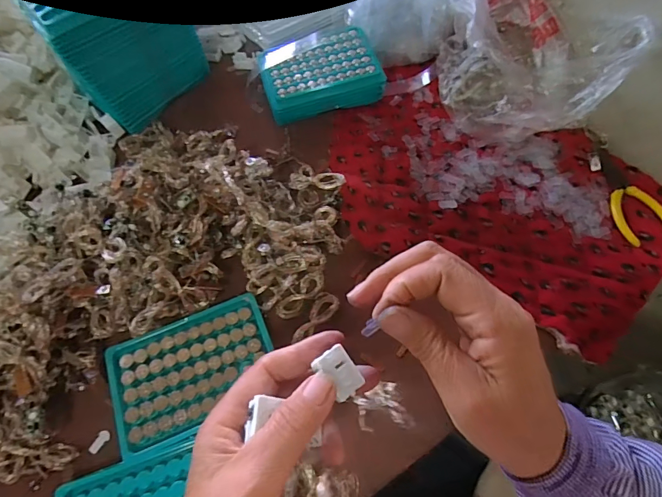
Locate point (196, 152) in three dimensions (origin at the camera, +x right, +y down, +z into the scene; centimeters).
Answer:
(-13.7, -9.8, 42.3)

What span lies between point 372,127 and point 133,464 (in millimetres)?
394

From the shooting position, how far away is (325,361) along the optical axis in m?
0.230

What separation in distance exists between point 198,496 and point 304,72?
1.392 ft

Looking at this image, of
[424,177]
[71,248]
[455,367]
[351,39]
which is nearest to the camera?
[455,367]

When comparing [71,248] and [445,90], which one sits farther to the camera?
[445,90]

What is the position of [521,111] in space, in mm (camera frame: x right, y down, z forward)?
(196, -141, 426)

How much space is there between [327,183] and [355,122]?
0.102m

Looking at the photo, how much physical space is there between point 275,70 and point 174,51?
122mm

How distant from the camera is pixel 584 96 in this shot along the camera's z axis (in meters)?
0.389

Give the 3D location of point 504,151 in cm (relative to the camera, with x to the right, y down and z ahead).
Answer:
(18.9, -10.6, 44.9)

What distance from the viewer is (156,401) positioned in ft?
1.092

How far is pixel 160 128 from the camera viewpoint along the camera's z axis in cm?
48.3

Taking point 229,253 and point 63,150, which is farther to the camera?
point 63,150

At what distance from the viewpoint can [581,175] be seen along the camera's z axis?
1.417ft

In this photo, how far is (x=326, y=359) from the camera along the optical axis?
231mm

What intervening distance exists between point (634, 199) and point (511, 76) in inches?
6.82

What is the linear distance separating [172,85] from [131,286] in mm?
272

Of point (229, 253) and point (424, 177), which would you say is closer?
point (229, 253)

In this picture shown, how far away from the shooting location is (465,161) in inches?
17.46

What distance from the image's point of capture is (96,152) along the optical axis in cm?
46.3

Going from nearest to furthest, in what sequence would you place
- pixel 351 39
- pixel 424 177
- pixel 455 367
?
pixel 455 367, pixel 424 177, pixel 351 39

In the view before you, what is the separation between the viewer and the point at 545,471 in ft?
0.705
